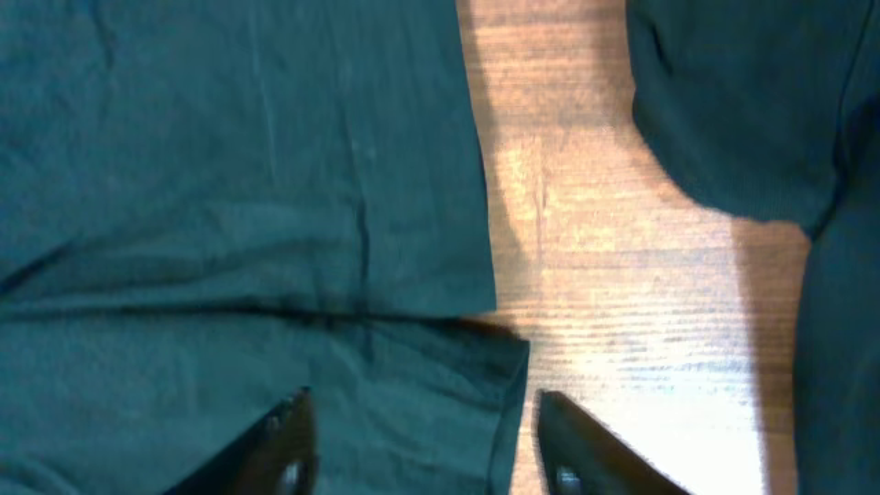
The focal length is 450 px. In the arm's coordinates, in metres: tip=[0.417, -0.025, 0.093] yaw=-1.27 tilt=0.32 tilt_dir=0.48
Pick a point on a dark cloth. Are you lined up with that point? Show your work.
Dark cloth: pixel (756, 70)
Spot straight below the gripper: (450, 302)
Error right in the picture ≈ 0.108 m
Error up in the picture ≈ 0.090 m
Picture right, in the arm's axes = (cos(yaw), sin(yaw)) = (cos(-1.27), sin(-1.27)) = (0.296, -0.955)
Picture up, in the arm's axes = (-sin(yaw), cos(yaw)) = (0.955, 0.296)
Move = error right × picture right + error up × picture up = 0.108 × (0.296, -0.955) + 0.090 × (0.955, 0.296) = (0.118, -0.076) m
New position = tip + move = (0.417, -0.025) + (0.118, -0.076) = (0.535, -0.101) m
Distance to move = √(0.118² + (-0.076)²) = 0.140 m
Lined up (within 0.02 m)? 0.140 ≥ 0.02, so no
